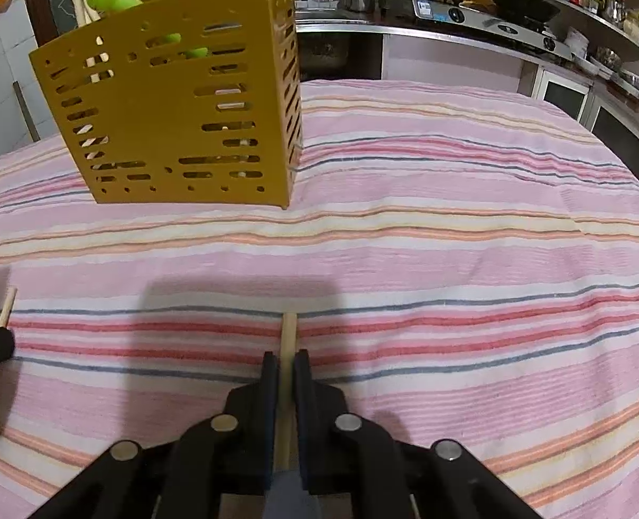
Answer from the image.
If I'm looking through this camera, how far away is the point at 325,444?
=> 2.8 inches
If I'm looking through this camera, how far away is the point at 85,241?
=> 6.7 inches
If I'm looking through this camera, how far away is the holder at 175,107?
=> 5.7 inches
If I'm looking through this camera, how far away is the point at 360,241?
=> 6.5 inches
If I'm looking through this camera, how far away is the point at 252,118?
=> 6.0 inches
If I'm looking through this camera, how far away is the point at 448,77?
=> 34.7 inches
